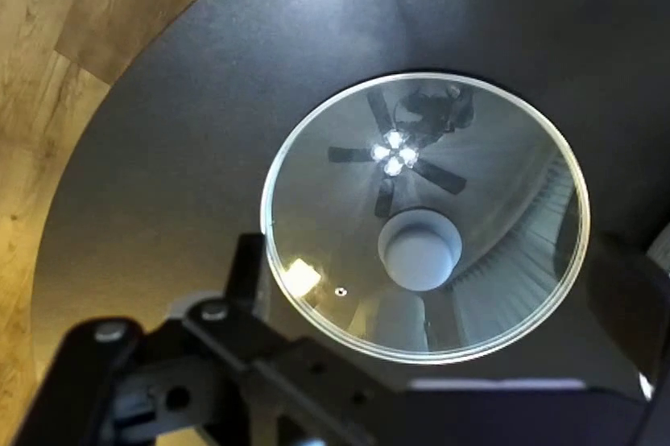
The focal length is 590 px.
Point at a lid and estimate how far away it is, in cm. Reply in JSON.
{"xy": [424, 192], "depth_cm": 49.0}
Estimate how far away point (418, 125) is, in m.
0.467
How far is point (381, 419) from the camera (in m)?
0.079
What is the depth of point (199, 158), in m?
0.512
